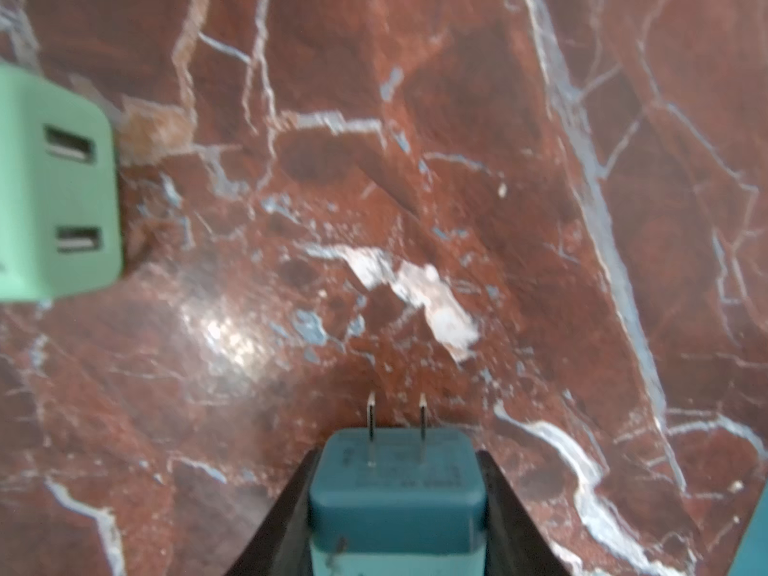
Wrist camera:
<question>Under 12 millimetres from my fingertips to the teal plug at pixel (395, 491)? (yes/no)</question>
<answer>no</answer>
